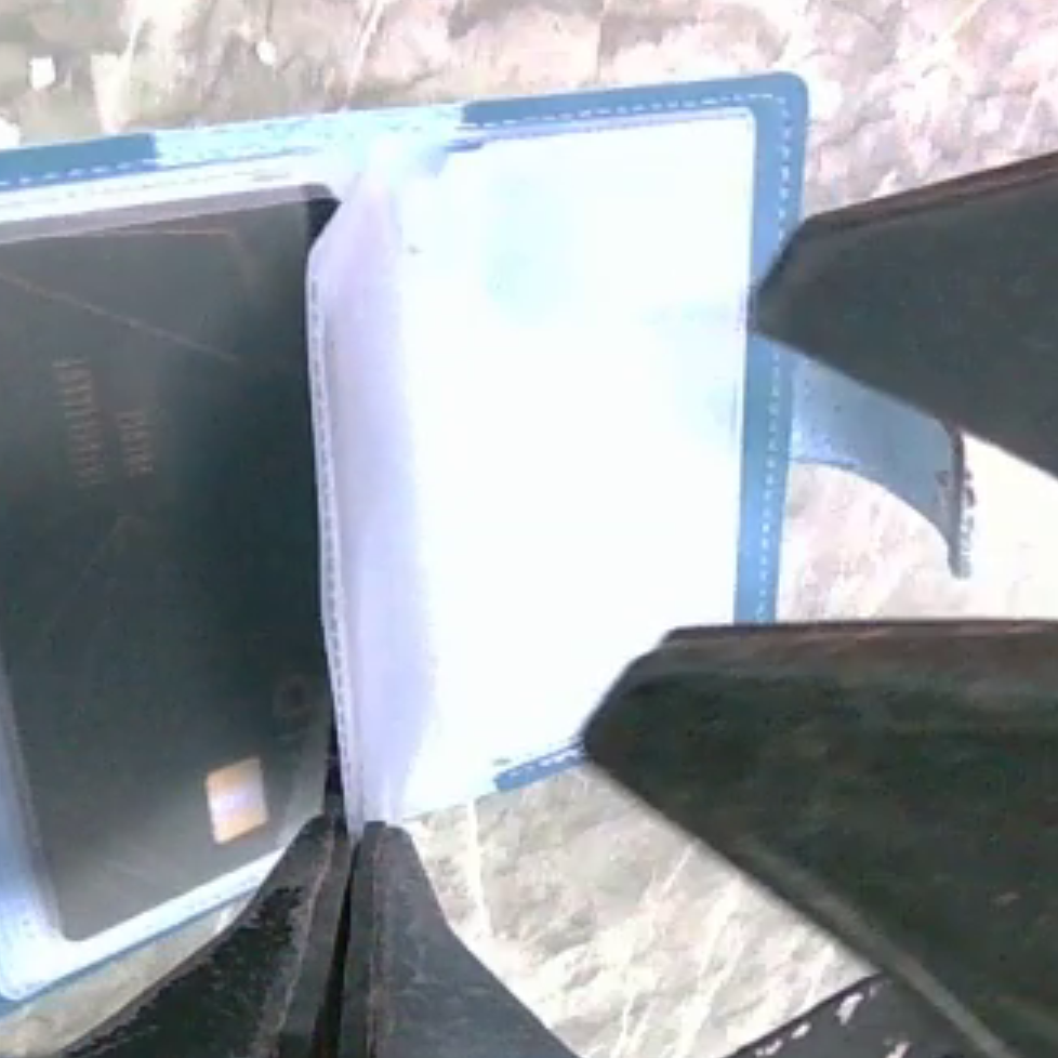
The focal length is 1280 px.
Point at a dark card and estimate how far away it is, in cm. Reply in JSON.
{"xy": [124, 365], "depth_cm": 14.8}
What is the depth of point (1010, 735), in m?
0.080
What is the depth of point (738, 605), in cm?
23.2
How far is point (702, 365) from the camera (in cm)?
20.7
